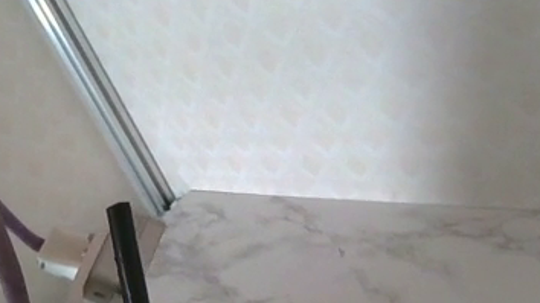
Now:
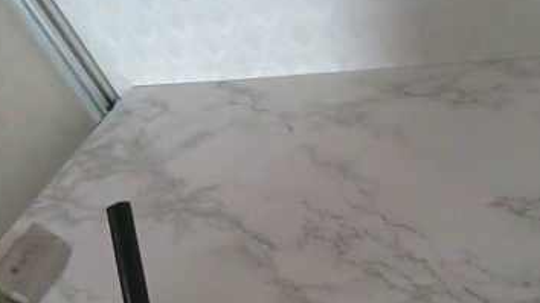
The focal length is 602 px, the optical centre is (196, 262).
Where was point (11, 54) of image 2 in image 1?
[82, 153]
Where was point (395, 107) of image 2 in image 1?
[444, 244]
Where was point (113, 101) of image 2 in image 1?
[170, 201]
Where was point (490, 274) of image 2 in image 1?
out of view
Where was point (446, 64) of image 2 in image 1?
[493, 208]
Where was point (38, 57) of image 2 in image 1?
[106, 156]
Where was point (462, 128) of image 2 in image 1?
[508, 273]
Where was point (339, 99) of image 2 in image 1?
[389, 229]
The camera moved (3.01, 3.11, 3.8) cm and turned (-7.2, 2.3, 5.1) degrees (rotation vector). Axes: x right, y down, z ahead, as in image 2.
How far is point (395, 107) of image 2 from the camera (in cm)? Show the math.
In image 1: (444, 244)
Lens distortion: small
With the camera's turn undone = (444, 244) rotated by (7.2, -2.3, -5.1) degrees = (413, 148)
Disparity in y = 148 − 107 = 41 px
Pixels from centre = 148 − 262 = -114 px
Depth = (focal length × move down − pixels from centre × move ahead) ÷ disparity = (602 × 3.11 − (-114) × 3.8) ÷ 41 = (1872.22 − (-433.2)) ÷ 41 = 2305.42 ÷ 41 = 56.2 cm
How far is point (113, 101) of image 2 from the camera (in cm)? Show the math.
In image 1: (170, 201)
Lens distortion: small
With the camera's turn undone = (170, 201) rotated by (7.2, -2.3, -5.1) degrees = (136, 127)
Disparity in y = 127 − 101 = 26 px
Pixels from centre = 127 − 262 = -135 px
Depth = (focal length × move down − pixels from centre × move ahead) ÷ disparity = (602 × 3.11 − (-135) × 3.8) ÷ 26 = (1872.22 − (-513)) ÷ 26 = 2385.22 ÷ 26 = 91.7 cm
